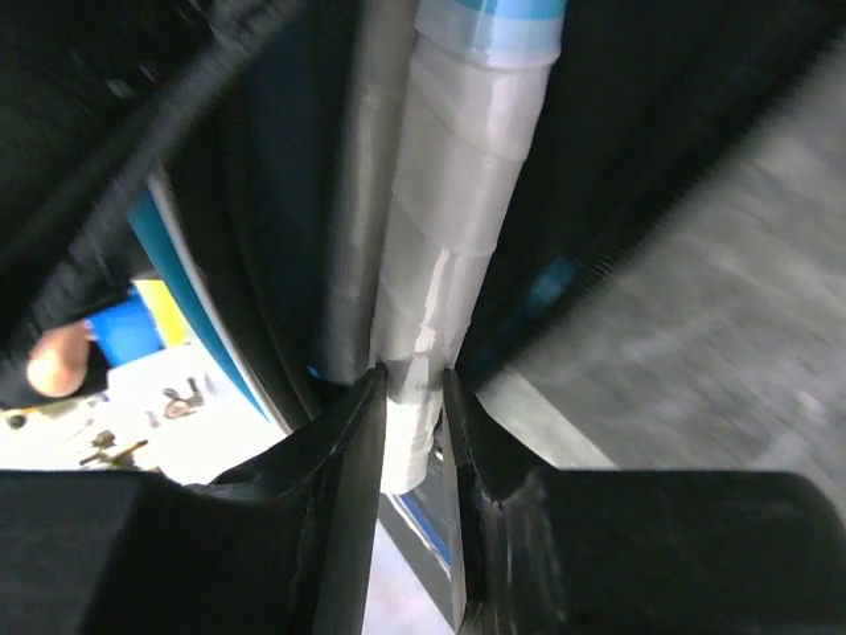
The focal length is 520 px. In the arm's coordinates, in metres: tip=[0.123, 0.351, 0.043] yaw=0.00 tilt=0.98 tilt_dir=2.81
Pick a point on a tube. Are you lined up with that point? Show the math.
Tube: pixel (483, 56)
Going straight down, the gripper lands at: (414, 379)
Offset right in the picture: about 0.019 m
Offset up in the picture: about 0.086 m
Picture right, in the arm's axes = (cos(yaw), sin(yaw)) = (cos(0.00), sin(0.00)) = (1.000, 0.000)
Picture up, in the arm's axes = (-sin(yaw), cos(yaw)) = (0.000, 1.000)
Move = offset right * picture right + offset up * picture up = 0.019 * (1.000, 0.000) + 0.086 * (0.000, 1.000) = (0.019, 0.086) m
New position = tip + move = (0.123, 0.351) + (0.019, 0.086) = (0.142, 0.437) m
Distance to move = sqrt(0.019^2 + 0.086^2) = 0.088 m
Lined up (within 0.02 m)? 0.088 >= 0.02, so no
